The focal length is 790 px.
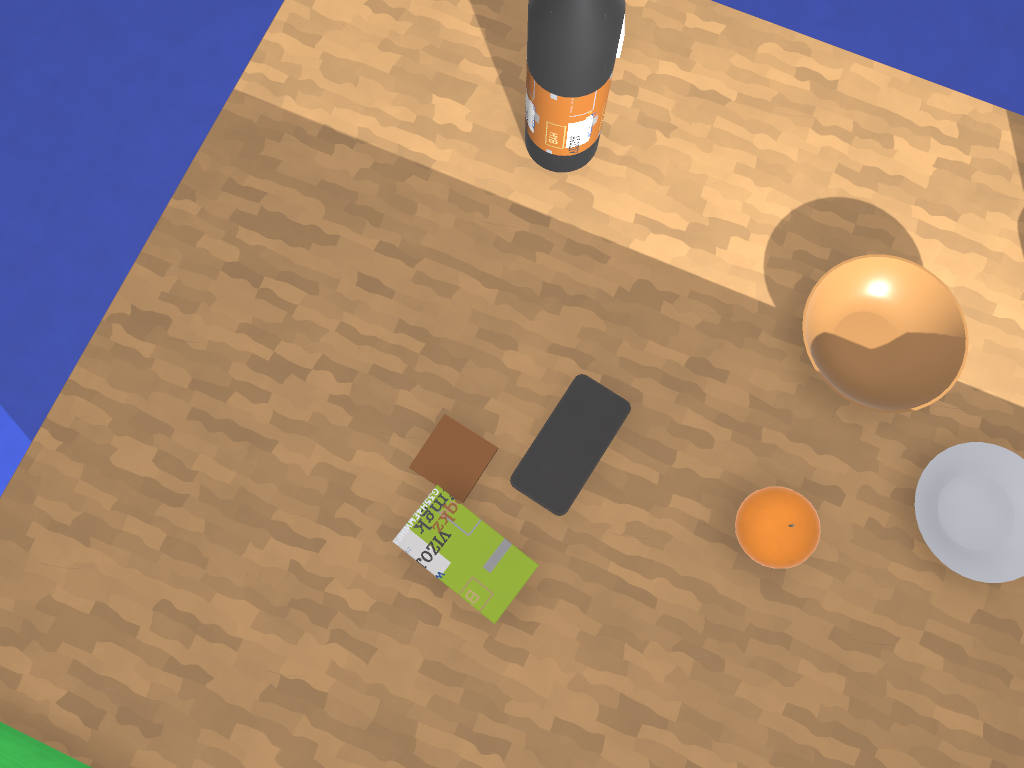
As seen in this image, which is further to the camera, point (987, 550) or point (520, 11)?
point (520, 11)

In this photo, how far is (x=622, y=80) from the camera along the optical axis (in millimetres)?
952

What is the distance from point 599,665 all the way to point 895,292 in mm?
521

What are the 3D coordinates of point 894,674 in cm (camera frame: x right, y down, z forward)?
(39.2, 29.8, 80.5)

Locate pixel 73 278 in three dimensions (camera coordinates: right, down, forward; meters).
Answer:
(-0.952, -0.229, 1.704)

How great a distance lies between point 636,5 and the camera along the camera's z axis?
38.37 inches

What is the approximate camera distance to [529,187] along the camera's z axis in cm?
92.2

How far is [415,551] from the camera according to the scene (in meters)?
0.771

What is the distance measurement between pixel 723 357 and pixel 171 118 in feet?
4.840

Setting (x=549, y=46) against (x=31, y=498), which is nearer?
(x=549, y=46)

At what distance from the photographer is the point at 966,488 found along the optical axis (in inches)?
33.13

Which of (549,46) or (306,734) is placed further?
(306,734)

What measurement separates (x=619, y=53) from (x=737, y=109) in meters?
0.157

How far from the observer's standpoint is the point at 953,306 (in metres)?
0.841

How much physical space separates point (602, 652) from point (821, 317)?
1.431 ft

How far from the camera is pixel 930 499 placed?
83.3cm

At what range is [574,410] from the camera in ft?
2.811
